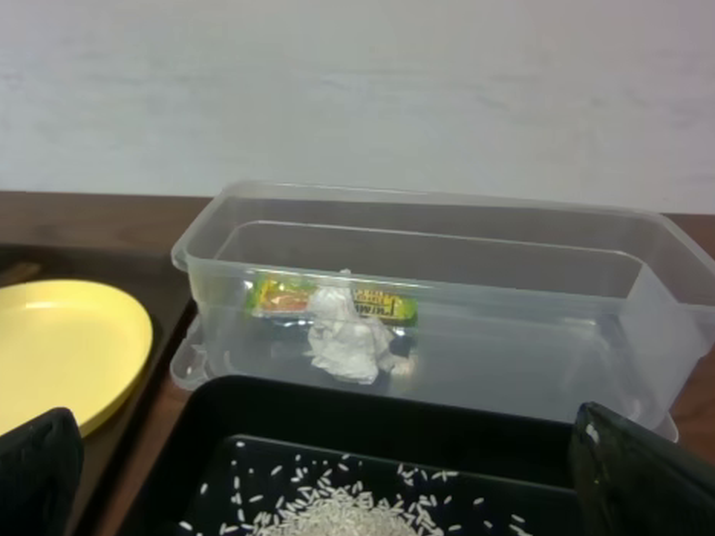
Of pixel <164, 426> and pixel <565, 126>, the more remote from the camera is pixel <565, 126>.
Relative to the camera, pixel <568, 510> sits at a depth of 26.6 centimetres.
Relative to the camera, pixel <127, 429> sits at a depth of 28.9 centimetres.
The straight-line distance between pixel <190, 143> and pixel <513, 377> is 43.2 centimetres.
